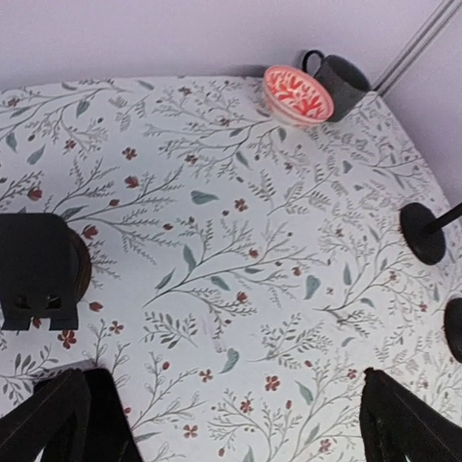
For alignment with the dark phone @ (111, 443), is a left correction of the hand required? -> yes
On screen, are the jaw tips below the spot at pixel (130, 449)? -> no
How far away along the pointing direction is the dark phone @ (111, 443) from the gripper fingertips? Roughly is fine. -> about 2in
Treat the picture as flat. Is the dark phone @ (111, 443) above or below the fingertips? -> below
